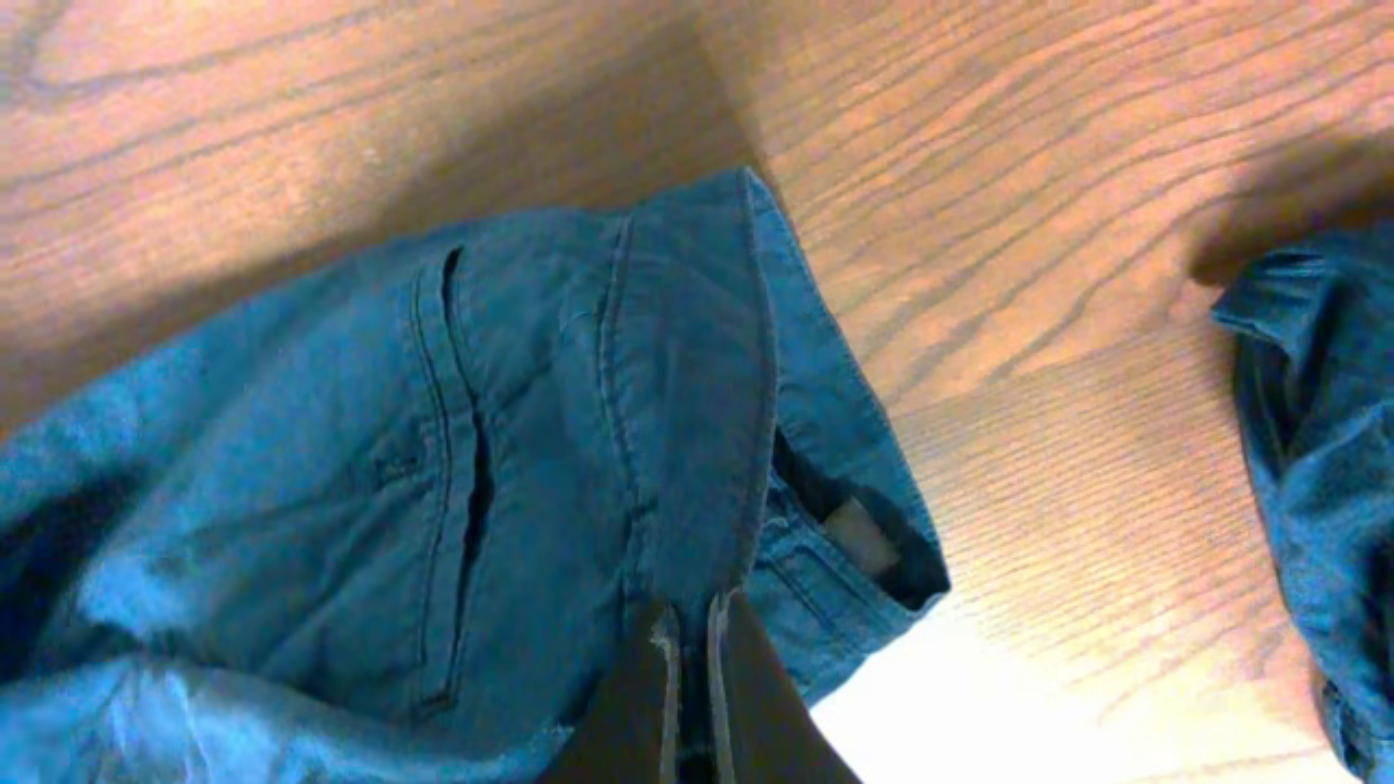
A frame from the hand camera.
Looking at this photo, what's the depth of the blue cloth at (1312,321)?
9.6 inches
